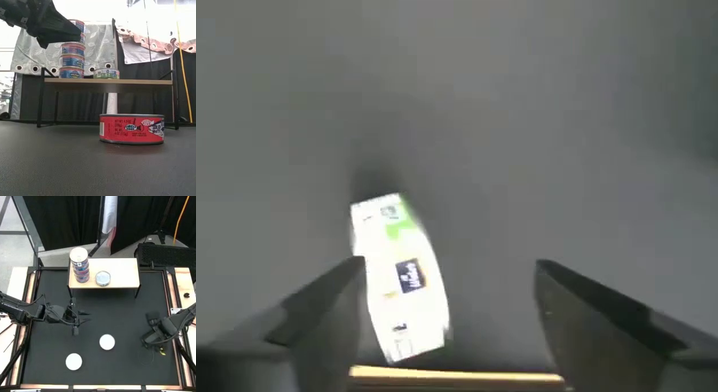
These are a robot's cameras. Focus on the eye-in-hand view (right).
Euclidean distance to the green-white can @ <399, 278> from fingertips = 4.6 centimetres
